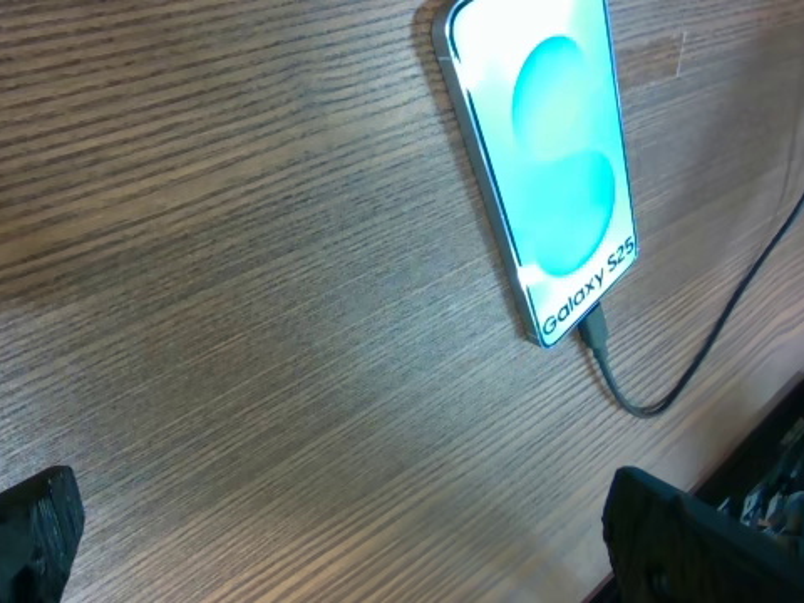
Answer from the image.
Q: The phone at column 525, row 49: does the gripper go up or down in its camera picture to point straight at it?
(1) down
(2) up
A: (2)
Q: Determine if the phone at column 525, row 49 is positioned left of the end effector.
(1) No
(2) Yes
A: (1)
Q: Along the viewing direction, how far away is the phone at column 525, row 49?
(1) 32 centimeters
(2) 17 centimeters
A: (2)
